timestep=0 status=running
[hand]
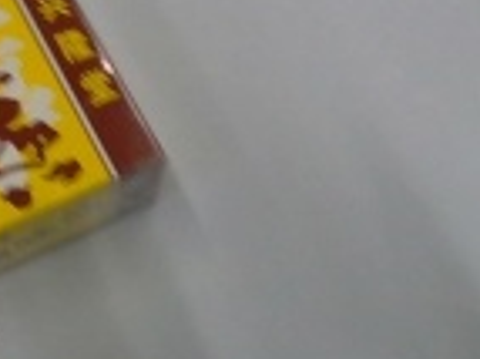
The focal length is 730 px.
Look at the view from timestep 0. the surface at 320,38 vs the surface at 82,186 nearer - the surface at 82,186
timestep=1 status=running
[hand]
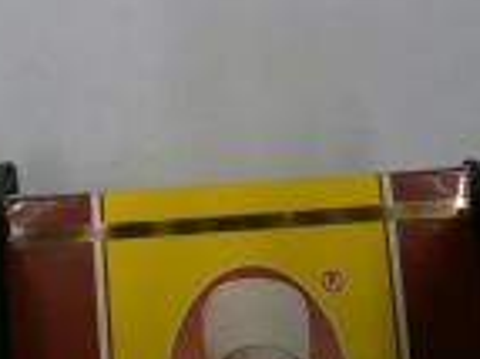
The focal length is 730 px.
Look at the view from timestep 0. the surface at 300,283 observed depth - 166 millimetres
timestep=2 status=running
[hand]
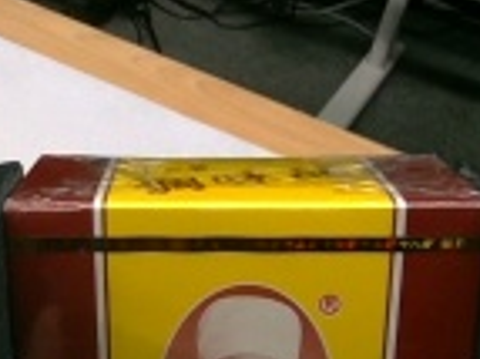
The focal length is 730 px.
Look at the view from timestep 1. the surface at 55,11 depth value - 119 millimetres
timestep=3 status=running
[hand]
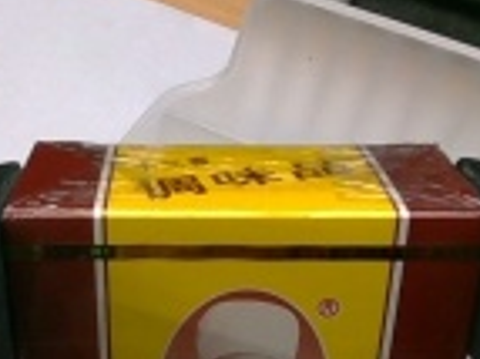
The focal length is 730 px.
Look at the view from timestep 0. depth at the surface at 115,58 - 178 millimetres
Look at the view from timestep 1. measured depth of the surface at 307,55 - 125 millimetres
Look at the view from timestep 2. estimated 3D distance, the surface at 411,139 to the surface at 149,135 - 1332 millimetres
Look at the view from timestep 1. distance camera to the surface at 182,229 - 79 millimetres
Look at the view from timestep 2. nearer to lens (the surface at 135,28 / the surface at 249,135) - the surface at 249,135
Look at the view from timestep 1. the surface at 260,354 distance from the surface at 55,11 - 70 millimetres
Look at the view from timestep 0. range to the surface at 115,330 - 154 millimetres
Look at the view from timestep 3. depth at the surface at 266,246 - 83 millimetres
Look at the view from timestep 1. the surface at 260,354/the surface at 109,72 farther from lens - the surface at 109,72
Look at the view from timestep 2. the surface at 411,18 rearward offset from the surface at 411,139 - 423 millimetres
